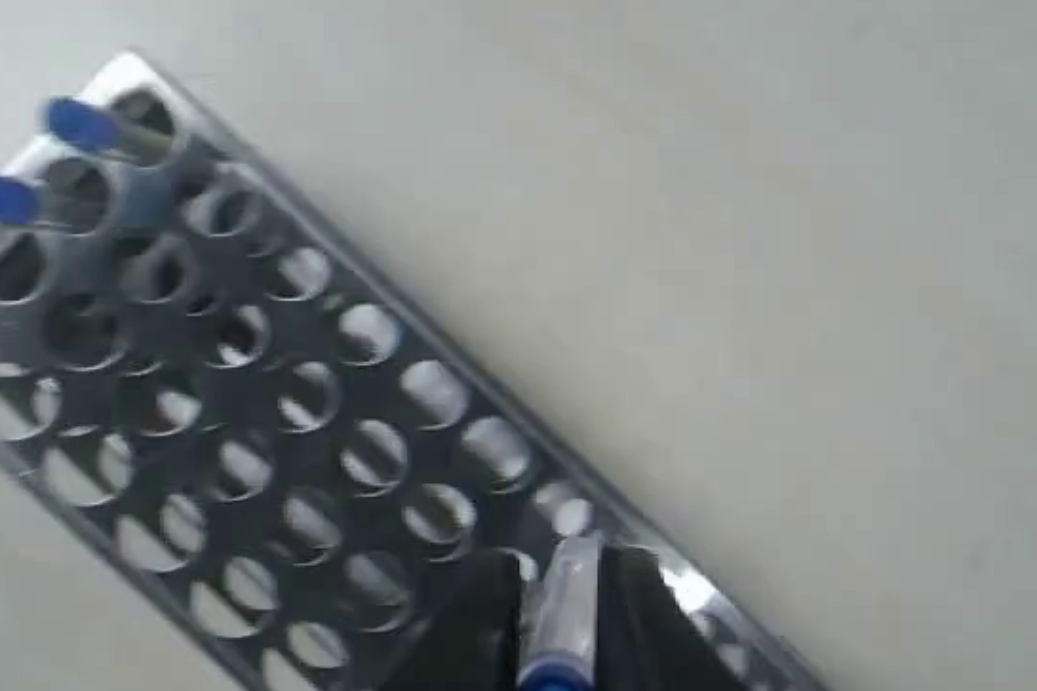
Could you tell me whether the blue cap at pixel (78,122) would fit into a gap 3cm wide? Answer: Yep
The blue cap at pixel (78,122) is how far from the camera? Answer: 22.5cm
